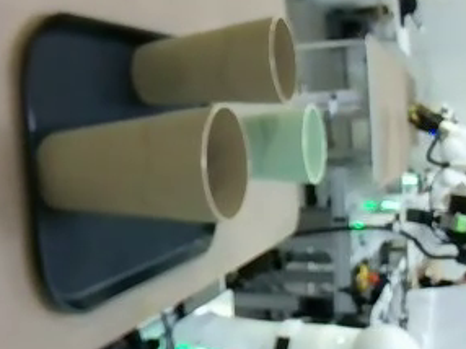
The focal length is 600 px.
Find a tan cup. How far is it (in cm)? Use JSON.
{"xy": [245, 61], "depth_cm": 54.1}
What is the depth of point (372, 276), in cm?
243.4
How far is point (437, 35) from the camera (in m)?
4.743
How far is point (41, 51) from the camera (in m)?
0.486
